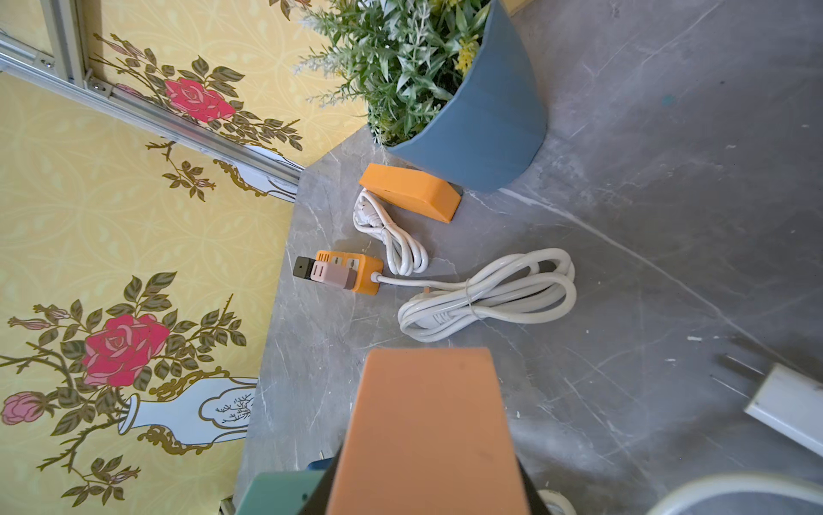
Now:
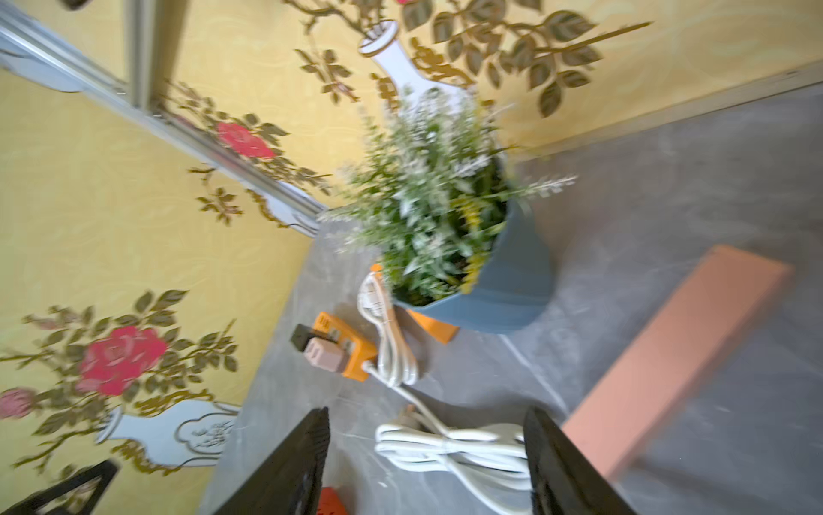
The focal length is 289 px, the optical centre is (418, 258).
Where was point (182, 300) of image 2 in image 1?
[173, 282]
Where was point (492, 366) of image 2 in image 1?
[499, 219]
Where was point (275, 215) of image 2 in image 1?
[250, 184]
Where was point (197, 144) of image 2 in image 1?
[149, 116]
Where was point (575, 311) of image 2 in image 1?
[572, 135]
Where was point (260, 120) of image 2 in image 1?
[210, 65]
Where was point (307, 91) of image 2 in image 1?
[253, 7]
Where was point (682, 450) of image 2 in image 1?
[698, 199]
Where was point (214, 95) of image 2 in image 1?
[154, 44]
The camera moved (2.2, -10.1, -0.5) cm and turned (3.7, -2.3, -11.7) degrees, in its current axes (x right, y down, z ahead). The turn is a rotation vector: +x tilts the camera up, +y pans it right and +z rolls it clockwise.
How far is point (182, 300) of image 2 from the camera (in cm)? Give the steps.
In image 1: (173, 282)
Lens distortion: small
With the camera's turn undone = (173, 282) rotated by (-3.7, 2.3, 11.7) degrees = (190, 252)
Parallax in y = 252 - 300 = -48 px
Pixels from centre = 252 - 258 = -6 px
Depth = (focal length * move down - pixels from centre * move ahead) / parallax = (289 * (-10.1) - (-6) * (-0.5)) / (-48) = (-2918.9 - 3) / (-48) = -2921.9 / (-48) = 60.9 cm
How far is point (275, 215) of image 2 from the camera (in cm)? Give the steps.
In image 1: (250, 184)
Lens distortion: small
With the camera's turn undone = (250, 184) rotated by (-3.7, 2.3, 11.7) degrees = (284, 175)
Parallax in y = 175 - 215 = -40 px
Pixels from centre = 175 - 258 = -83 px
Depth = (focal length * move down - pixels from centre * move ahead) / parallax = (289 * (-10.1) - (-83) * (-0.5)) / (-40) = (-2918.9 - 41.5) / (-40) = -2960.4 / (-40) = 74.0 cm
